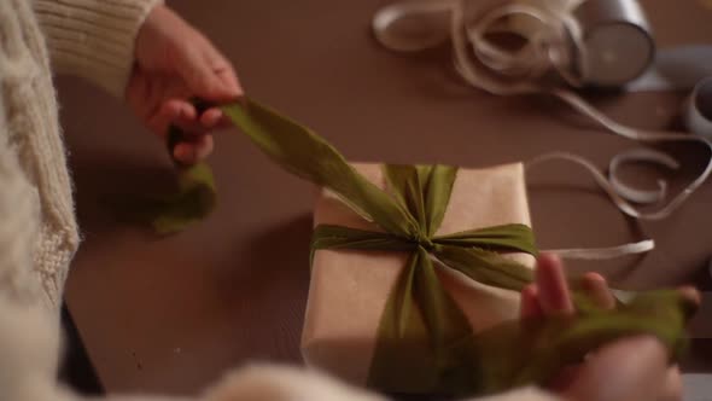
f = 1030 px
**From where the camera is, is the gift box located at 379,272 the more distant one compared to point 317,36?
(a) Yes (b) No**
(b)

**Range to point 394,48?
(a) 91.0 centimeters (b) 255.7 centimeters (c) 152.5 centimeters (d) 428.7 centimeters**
(a)

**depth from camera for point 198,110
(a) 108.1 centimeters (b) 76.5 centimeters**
(b)

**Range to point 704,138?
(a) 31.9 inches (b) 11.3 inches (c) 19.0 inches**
(a)

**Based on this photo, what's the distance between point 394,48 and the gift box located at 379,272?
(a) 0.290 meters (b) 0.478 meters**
(a)

